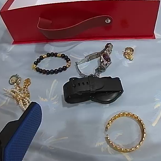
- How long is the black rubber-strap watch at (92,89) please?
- roughly 91 millimeters
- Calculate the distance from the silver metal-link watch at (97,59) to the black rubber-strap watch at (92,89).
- roughly 89 millimeters
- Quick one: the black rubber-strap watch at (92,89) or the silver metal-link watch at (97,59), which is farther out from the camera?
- the silver metal-link watch
